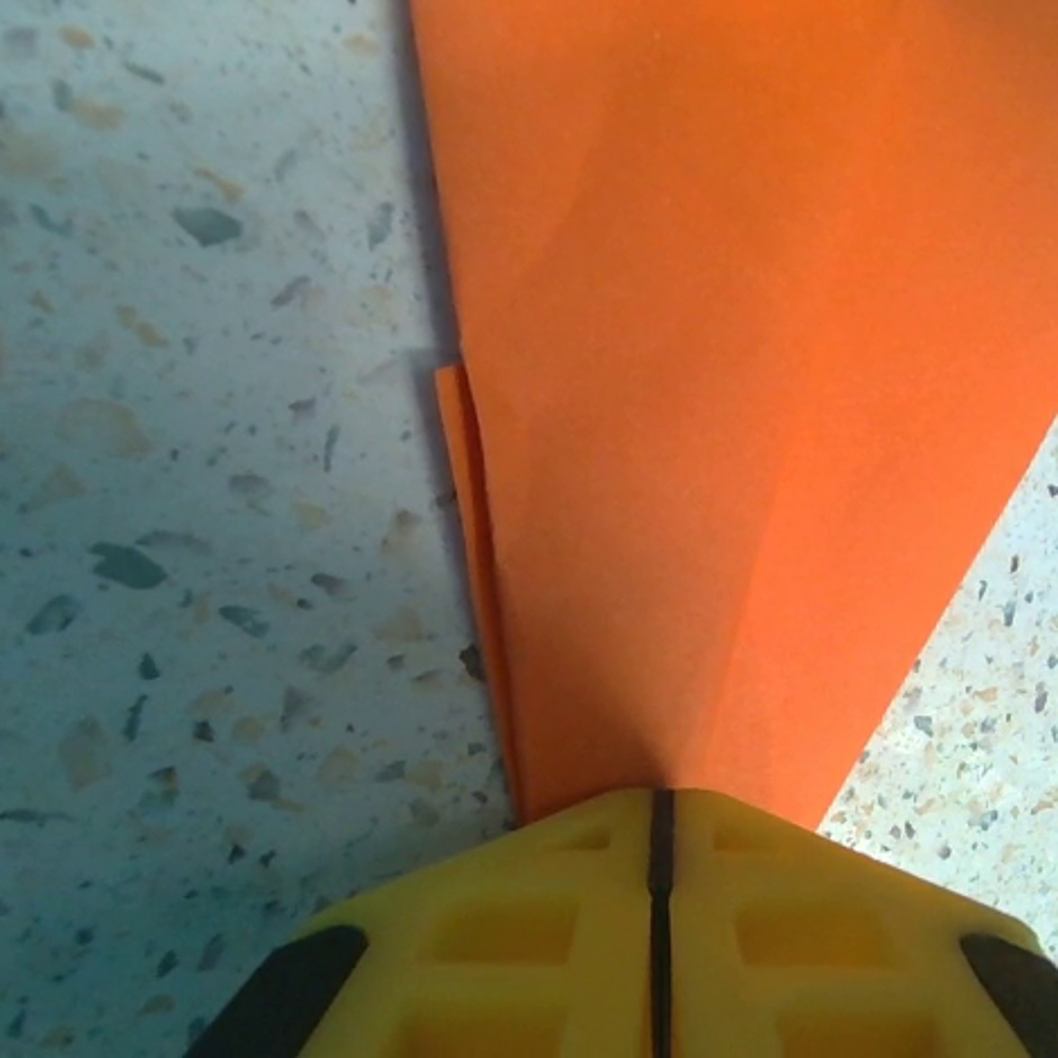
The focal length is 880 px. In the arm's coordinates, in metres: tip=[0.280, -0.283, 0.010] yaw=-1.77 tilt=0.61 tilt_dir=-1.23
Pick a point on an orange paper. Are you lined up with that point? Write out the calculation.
Orange paper: pixel (795, 237)
Spot straight below the gripper: (650, 829)
Offset right in the image ≈ 0.015 m
Offset up in the image ≈ 0.062 m
Image right, in the arm's axes = (cos(yaw), sin(yaw)) = (cos(-1.77), sin(-1.77)) = (-0.198, -0.980)
Image up, in the arm's axes = (-sin(yaw), cos(yaw)) = (0.980, -0.198)
Move = offset right × image right + offset up × image up = 0.015 × (-0.198, -0.980) + 0.062 × (0.980, -0.198) = (0.058, -0.027) m
Goal = tip + move = (0.280, -0.283) + (0.058, -0.027) = (0.338, -0.310) m
Length of the move = √(0.058² + (-0.027)²) = 0.064 m
Lined up (within 0.02 m)? 0.064 ≥ 0.02, so no
